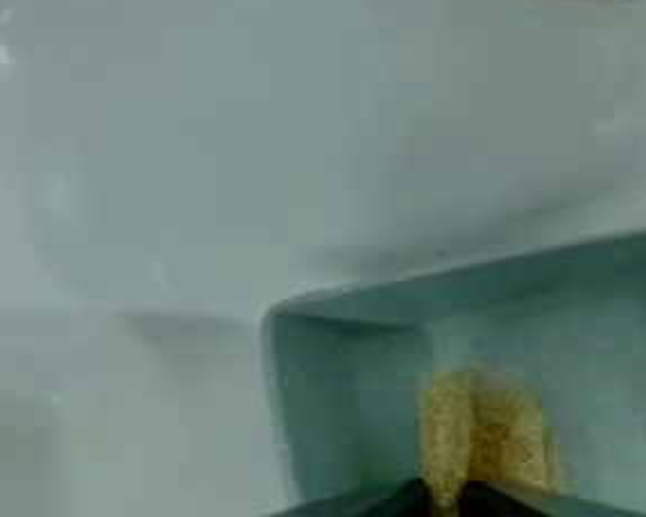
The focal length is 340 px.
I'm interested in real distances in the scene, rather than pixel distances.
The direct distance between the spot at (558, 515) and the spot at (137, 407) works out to 15.2cm.
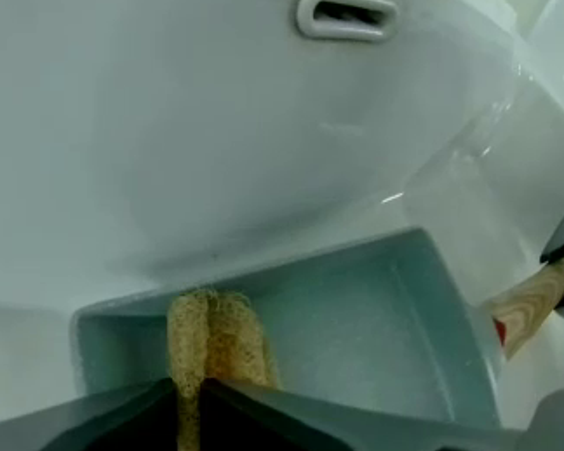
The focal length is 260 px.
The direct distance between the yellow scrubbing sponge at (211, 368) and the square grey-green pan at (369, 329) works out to 9.9cm.
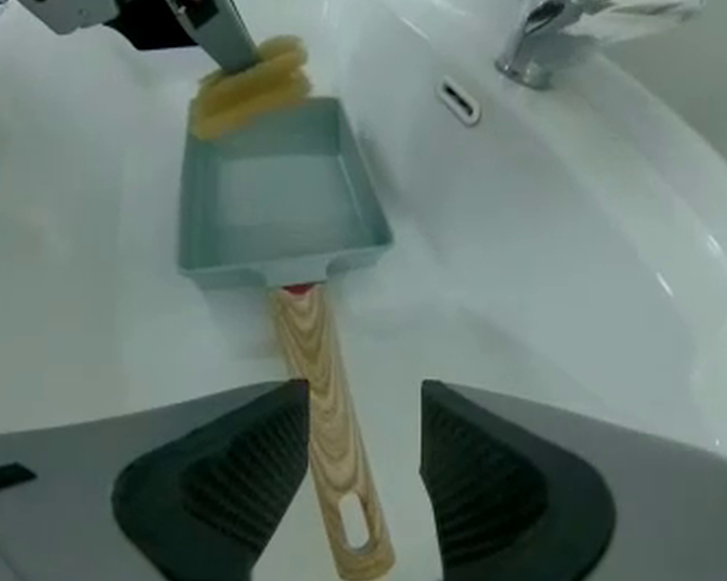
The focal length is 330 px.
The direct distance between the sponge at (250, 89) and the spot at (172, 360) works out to 20.3cm.
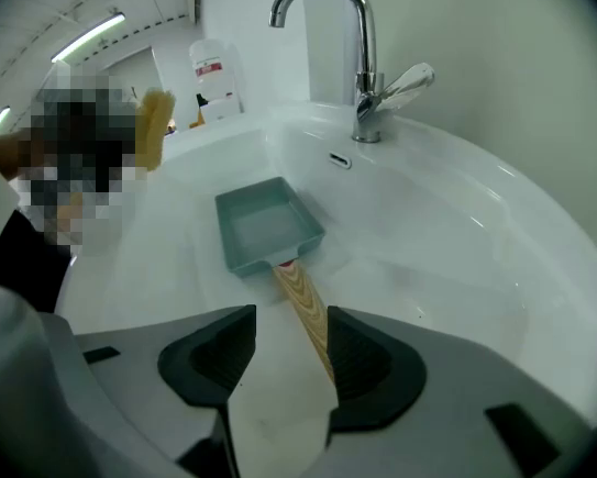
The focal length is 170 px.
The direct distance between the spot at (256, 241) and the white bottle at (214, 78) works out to 137.8cm.
